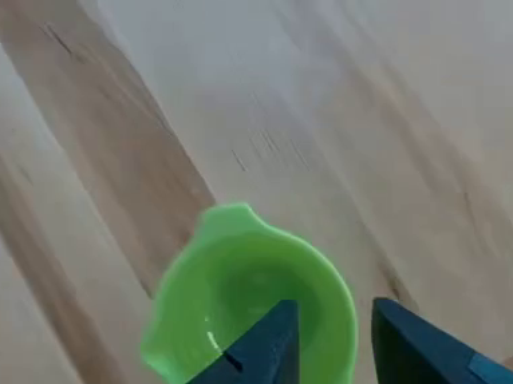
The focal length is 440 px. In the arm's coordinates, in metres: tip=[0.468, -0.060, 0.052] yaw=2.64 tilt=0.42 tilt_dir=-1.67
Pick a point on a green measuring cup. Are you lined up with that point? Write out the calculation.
Green measuring cup: pixel (244, 301)
Where the gripper would land: (354, 295)
Error right in the picture ≈ -0.039 m
Error up in the picture ≈ -0.002 m
Picture right, in the arm's axes = (cos(yaw), sin(yaw)) = (cos(2.64), sin(2.64)) = (-0.877, 0.481)
Picture up, in the arm's axes = (-sin(yaw), cos(yaw)) = (-0.481, -0.877)
Move = error right × picture right + error up × picture up = -0.039 × (-0.877, 0.481) + (-0.002) × (-0.481, -0.877) = (0.035, -0.017) m
Goal = tip + move = (0.468, -0.060) + (0.035, -0.017) = (0.503, -0.077) m
Distance to move = √(0.035² + (-0.017)²) = 0.039 m
Lined up (within 0.02 m)? 0.039 ≥ 0.02, so no
